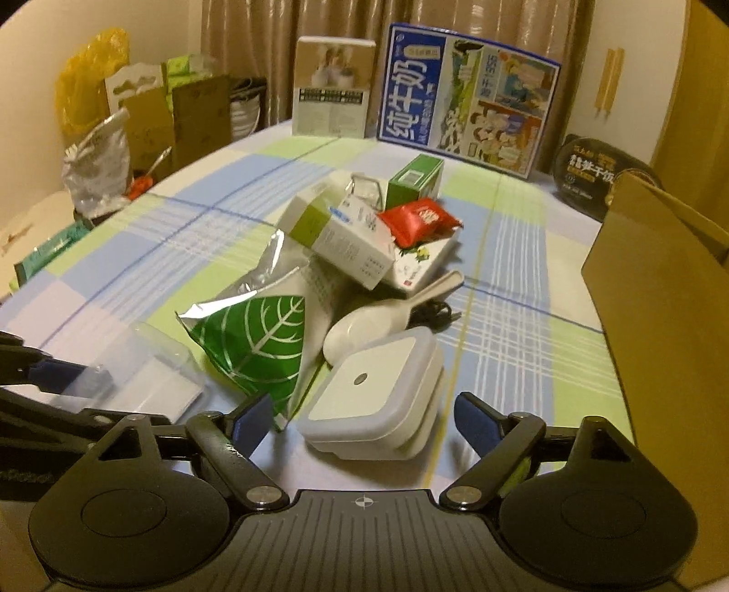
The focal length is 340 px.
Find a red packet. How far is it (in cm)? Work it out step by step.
Pixel: (419, 219)
Endpoints: (414, 201), (428, 242)
Size in pixels = sqrt((428 - 414)^2 + (242 - 201)^2) = 43 px
Physical size: about 3.6 cm
Distance from the camera = focal length * physical size / size in pixels = 340 * 3.6 / 43 = 28.5 cm
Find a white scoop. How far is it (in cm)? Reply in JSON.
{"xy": [365, 326], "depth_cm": 20.4}
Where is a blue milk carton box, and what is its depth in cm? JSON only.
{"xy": [469, 98], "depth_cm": 44.0}
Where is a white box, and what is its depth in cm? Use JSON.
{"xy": [333, 84], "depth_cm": 46.9}
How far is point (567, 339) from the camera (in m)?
0.245
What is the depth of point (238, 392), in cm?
18.4
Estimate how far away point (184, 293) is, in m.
0.238
